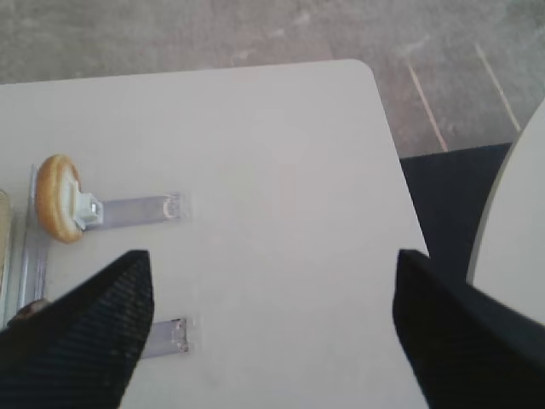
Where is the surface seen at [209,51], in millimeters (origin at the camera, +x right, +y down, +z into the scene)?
(-231, -498, 1485)

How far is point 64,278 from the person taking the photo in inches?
18.19

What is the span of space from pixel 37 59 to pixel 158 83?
107.9 cm

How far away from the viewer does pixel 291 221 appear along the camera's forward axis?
0.51 meters

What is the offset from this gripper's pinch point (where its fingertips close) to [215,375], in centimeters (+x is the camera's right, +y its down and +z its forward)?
(-6.1, 16.4, 30.9)

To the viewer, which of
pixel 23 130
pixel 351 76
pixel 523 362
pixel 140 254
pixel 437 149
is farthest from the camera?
pixel 437 149

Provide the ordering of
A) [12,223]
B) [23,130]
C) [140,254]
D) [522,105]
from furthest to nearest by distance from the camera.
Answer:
[522,105], [23,130], [12,223], [140,254]

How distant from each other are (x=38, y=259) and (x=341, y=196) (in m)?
0.36

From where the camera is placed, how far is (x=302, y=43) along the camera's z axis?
1542 mm

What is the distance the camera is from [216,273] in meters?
0.47

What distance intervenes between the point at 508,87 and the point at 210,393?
5.129 ft

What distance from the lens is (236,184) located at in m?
0.52

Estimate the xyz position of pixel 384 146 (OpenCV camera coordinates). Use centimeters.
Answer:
(14.6, -6.0, 55.7)

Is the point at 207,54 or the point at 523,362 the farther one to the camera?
the point at 207,54

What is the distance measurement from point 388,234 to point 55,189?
0.37 m

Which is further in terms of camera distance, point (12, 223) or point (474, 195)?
point (474, 195)

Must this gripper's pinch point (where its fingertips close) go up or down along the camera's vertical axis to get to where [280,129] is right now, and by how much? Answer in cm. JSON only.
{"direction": "up", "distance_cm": 10.8}

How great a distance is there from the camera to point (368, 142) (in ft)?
1.83

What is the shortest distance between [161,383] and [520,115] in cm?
152.8

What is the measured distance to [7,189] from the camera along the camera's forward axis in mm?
499

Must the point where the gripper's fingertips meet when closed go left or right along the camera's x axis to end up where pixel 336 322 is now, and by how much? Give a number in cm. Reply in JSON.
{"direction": "right", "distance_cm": 6.9}

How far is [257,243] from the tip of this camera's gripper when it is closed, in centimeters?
37.2

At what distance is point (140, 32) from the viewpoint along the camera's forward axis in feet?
4.89

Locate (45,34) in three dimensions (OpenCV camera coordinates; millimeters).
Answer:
(-792, -542, 1447)

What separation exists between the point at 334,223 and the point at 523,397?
44.6cm

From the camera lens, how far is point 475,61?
5.176 ft

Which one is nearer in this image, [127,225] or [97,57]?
[127,225]
